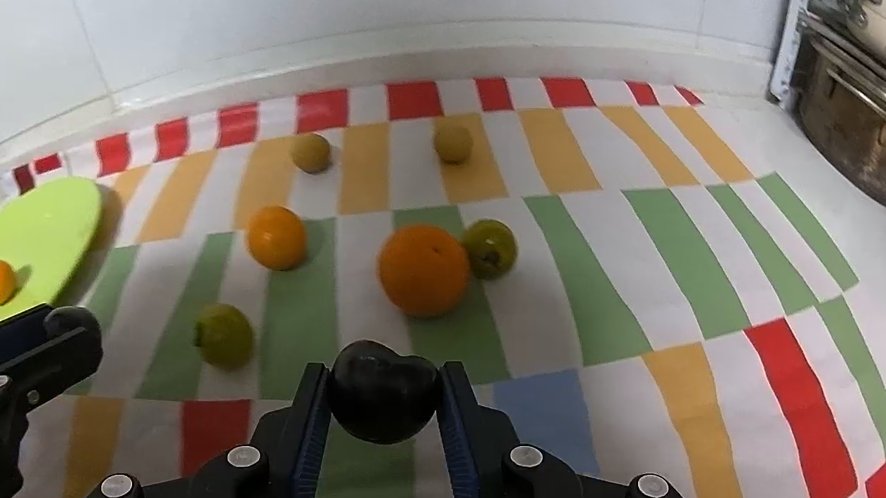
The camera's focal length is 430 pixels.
The dark fruit located at column 382, row 395 is at a depth of 10.3 cm.
The green plate sits 28.1 cm from the camera.
The true width of the orange located at column 421, row 261 is 3.9 cm.
The camera's distance to the orange located at column 421, row 261 comes out to 17.9 cm.
The breadth of the dark fruit located at column 382, row 395 is about 2.8 cm.
